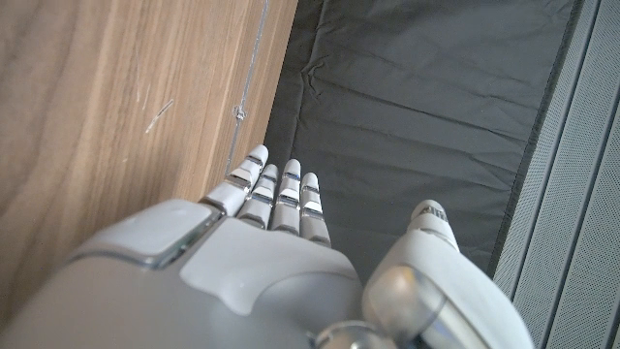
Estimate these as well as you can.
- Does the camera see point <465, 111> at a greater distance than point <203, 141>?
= Yes.
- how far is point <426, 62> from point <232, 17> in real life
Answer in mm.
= 618
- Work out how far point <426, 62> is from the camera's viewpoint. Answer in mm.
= 659
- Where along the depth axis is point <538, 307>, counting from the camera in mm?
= 1149
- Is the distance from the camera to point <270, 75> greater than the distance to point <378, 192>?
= No.
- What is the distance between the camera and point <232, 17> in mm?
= 258
